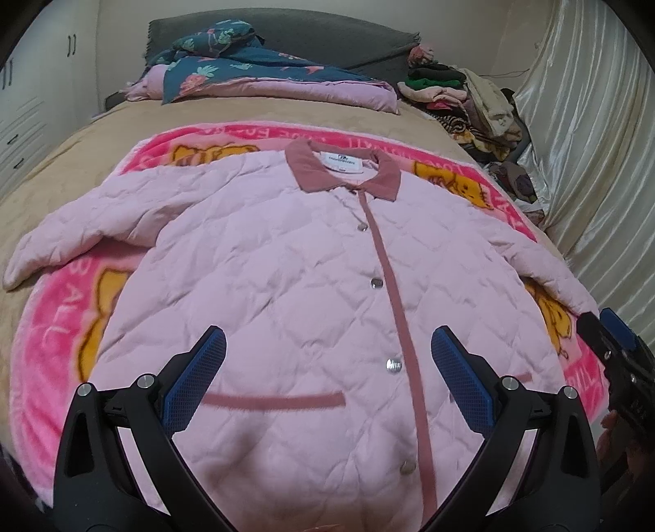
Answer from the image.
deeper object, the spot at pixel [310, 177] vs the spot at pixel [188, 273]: the spot at pixel [310, 177]
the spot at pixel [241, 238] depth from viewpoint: 11 inches
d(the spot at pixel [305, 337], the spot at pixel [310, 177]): 11 inches
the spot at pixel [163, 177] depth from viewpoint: 13 inches
